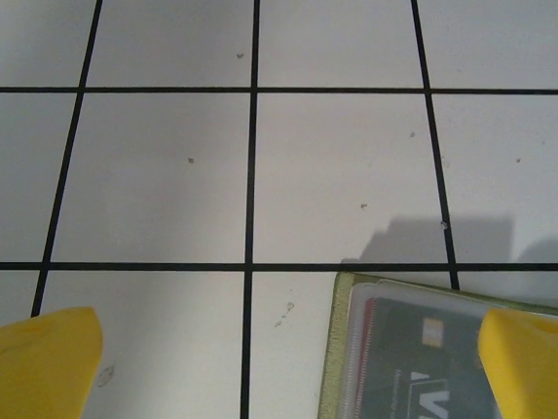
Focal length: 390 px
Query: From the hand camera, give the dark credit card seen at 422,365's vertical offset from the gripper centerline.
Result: To bring the jaws onto the dark credit card seen at 422,365 vertically in the wrist view, the gripper should travel 75 millimeters down.
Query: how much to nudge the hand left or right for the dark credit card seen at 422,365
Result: Lining my fingers up with the dark credit card seen at 422,365 takes a sideways move of 60 millimeters to the right.
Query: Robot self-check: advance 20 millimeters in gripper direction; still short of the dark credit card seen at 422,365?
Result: Yes
